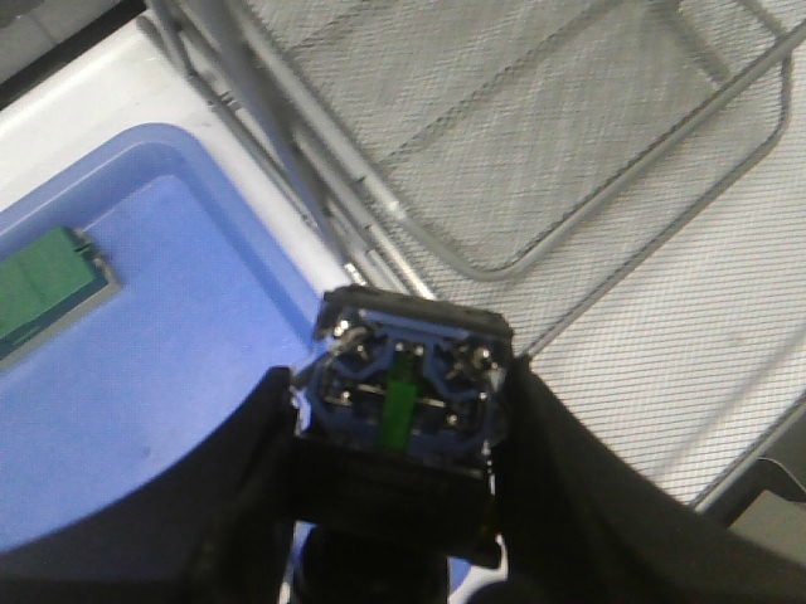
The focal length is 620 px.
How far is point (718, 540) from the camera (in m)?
0.07
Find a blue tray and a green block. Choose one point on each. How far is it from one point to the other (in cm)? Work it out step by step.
Blue tray: pixel (113, 399), depth ~ 36.8 cm
Green block: pixel (54, 279), depth ~ 35.2 cm
Offset in the image plane ~ 7.5 cm
Depth offset = 36.8 - 35.2 = 1.6 cm
Distance = sqrt(offset in the image plane**2 + depth offset**2) = sqrt(7.5**2 + 1.6**2) = 7.7 cm
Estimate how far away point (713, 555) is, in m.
0.07
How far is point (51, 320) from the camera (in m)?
0.36
